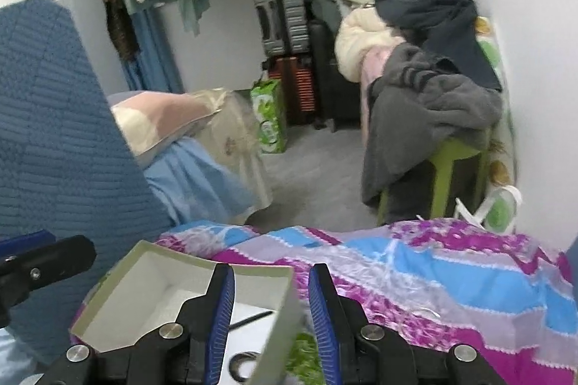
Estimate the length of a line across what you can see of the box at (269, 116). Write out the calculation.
Physical size ≈ 37.1 cm
Endpoints: (264, 80), (275, 152)
Apparent size = sqrt((275 - 264)^2 + (152 - 80)^2) = 73 px
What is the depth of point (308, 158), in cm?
152.2
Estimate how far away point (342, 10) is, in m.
1.27
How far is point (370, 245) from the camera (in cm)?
46.5
